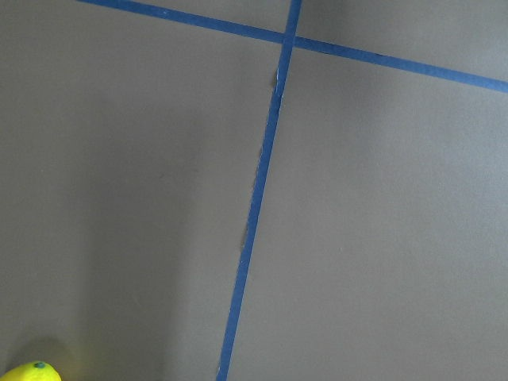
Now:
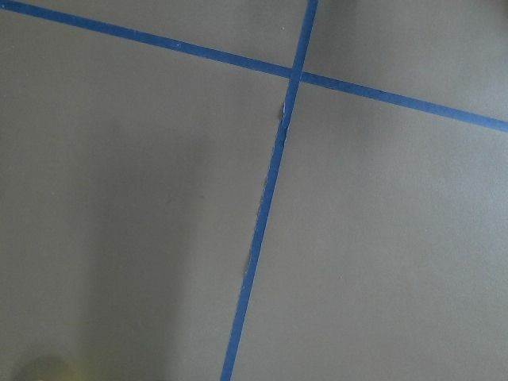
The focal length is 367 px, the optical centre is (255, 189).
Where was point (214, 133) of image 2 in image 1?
[206, 104]
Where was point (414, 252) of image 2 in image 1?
[416, 220]
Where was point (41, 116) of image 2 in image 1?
[27, 91]
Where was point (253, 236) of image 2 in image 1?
[250, 208]
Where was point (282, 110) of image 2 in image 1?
[275, 77]
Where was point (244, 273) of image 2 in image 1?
[242, 247]
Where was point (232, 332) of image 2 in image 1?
[232, 308]
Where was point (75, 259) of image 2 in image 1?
[68, 237]
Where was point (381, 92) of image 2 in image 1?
[378, 55]
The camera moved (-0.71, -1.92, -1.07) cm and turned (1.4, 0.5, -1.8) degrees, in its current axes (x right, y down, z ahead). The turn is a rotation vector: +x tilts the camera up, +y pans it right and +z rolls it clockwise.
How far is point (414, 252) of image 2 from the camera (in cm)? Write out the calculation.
In image 1: (416, 220)
Lens distortion: small
Without the rotation = (416, 220) rotated by (-1.4, -0.5, 1.8) degrees = (411, 234)
Disparity in y = 234 - 252 = -18 px
Pixels from centre = 234 - 189 = 45 px
Depth = (focal length * move down - pixels from centre * move ahead) / disparity = (367 * (-1.92) - 45 * (-1.07)) / (-18) = (-704.64 - (-48.15)) / (-18) = -656.49 / (-18) = 36.5 cm
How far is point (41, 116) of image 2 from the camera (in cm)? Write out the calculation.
In image 1: (27, 91)
Lens distortion: small
Without the rotation = (27, 91) rotated by (-1.4, -0.5, 1.8) degrees = (27, 93)
Disparity in y = 93 - 116 = -23 px
Pixels from centre = 93 - 189 = -96 px
Depth = (focal length * move down - pixels from centre * move ahead) / disparity = (367 * (-1.92) - (-96) * (-1.07)) / (-23) = (-704.64 - 102.72) / (-23) = -807.36 / (-23) = 35.1 cm
